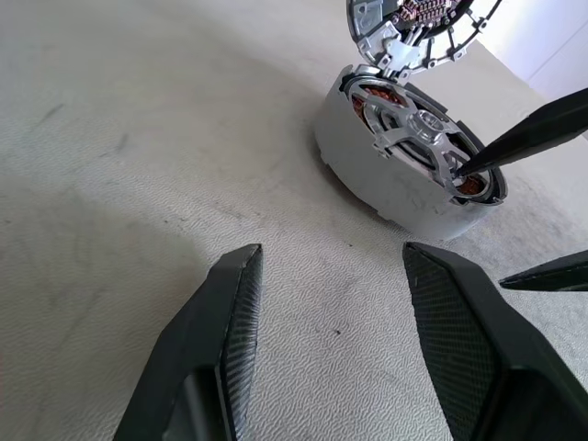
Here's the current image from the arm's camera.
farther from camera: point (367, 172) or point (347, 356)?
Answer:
Point (367, 172).
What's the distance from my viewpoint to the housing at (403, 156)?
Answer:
Approximately 14.4 cm.
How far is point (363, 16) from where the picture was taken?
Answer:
Approximately 15.8 cm.
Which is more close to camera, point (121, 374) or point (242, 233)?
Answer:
Point (121, 374).
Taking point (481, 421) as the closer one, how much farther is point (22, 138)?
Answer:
Approximately 4.0 cm.
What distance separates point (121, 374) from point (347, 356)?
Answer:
Approximately 6.4 cm.
